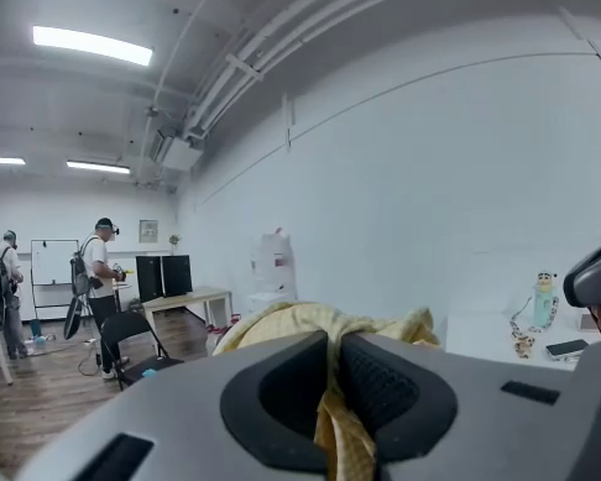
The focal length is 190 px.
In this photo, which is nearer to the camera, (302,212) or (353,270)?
(353,270)

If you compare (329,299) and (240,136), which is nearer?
(329,299)

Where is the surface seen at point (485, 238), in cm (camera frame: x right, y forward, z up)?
(87.4, 63.7, 1.3)

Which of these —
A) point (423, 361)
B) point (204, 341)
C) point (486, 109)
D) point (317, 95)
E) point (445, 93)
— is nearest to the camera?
point (423, 361)

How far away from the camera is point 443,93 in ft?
2.366

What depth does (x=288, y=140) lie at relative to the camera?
5.169ft

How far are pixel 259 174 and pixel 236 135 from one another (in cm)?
94.7

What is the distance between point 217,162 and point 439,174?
2.873m

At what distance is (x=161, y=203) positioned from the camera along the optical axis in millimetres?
4247

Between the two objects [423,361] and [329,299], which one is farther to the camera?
[329,299]

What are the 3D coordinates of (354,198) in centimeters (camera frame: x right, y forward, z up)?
(33.9, 114.6, 27.2)

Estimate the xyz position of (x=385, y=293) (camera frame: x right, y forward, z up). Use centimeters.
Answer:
(49.1, 100.2, -31.7)

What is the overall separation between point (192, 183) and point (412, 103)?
389.5cm

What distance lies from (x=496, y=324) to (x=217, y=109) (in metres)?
2.870

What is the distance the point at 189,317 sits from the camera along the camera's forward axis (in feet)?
11.631

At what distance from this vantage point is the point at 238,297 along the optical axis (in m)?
2.176

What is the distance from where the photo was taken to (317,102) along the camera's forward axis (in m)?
1.379

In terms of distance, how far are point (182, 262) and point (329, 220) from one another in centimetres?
193.1

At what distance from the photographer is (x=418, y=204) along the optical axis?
2.863ft

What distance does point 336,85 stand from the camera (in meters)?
1.241

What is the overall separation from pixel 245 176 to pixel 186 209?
2465mm

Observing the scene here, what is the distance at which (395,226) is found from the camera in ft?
3.170

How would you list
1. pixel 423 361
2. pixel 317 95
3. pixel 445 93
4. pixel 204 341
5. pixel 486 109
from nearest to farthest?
pixel 423 361, pixel 486 109, pixel 445 93, pixel 317 95, pixel 204 341
